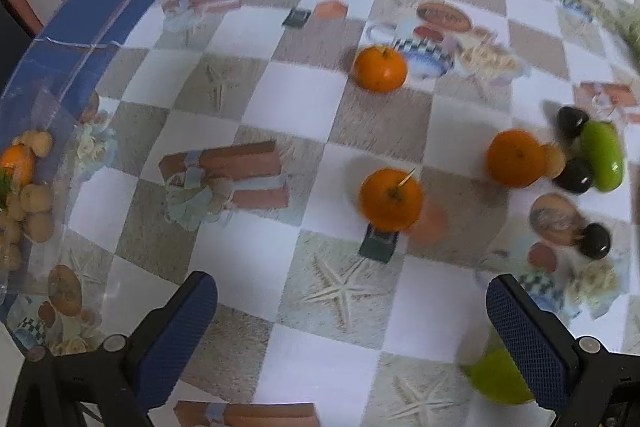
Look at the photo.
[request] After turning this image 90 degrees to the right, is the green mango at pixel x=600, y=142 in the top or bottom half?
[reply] bottom
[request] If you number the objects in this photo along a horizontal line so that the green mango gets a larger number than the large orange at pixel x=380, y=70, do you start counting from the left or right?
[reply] left
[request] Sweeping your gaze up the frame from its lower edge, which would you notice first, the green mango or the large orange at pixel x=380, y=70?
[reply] the green mango
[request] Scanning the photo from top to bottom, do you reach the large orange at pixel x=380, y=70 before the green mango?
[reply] yes
